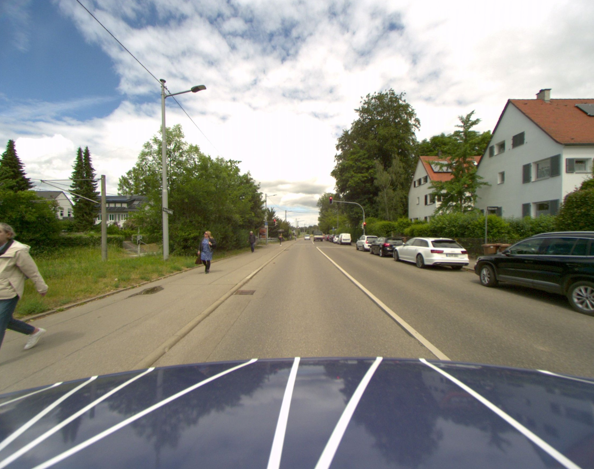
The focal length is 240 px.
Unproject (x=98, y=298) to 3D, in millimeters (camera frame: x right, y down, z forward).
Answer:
(-4954, 1607, 6100)

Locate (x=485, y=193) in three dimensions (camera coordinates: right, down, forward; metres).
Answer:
(16.70, -3.60, 21.47)

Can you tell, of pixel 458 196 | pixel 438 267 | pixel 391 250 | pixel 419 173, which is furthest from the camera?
pixel 419 173

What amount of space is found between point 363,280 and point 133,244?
41008mm

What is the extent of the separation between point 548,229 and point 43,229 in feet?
143

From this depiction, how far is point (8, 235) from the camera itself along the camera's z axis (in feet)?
72.3

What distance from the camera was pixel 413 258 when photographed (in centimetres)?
1210

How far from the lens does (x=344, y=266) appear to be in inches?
494

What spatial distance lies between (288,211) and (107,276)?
68395mm

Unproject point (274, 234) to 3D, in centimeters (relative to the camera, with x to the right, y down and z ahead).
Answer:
(-442, -4, 4784)

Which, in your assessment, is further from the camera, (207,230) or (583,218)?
(207,230)

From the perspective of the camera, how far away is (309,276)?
9.65 meters

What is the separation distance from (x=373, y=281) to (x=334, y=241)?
34462 millimetres

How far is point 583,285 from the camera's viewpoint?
491 centimetres

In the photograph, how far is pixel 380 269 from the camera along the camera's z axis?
1165cm

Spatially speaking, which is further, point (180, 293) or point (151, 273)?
point (151, 273)

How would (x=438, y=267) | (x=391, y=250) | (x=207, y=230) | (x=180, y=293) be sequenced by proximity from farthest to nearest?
(x=391, y=250)
(x=207, y=230)
(x=438, y=267)
(x=180, y=293)

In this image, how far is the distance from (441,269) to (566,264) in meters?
7.17

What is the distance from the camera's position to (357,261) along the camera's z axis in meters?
14.4

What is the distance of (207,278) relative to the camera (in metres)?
9.14

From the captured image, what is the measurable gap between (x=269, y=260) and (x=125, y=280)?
330 inches

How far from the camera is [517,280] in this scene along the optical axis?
6229mm

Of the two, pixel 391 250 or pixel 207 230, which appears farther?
pixel 391 250
